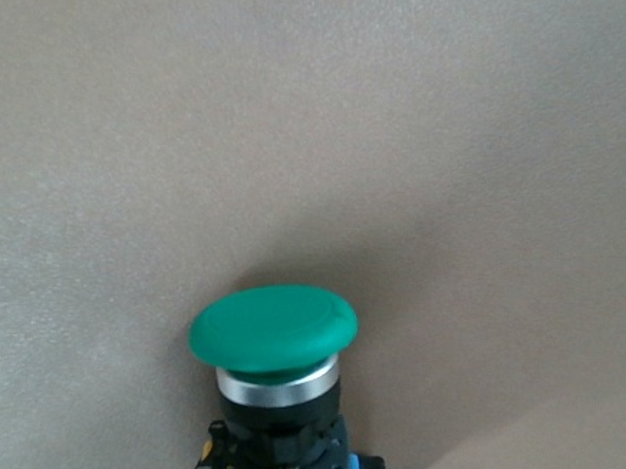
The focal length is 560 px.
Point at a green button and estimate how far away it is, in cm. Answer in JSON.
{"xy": [267, 329], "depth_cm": 12.0}
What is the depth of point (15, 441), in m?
0.153
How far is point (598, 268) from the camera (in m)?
0.149
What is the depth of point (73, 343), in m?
0.147
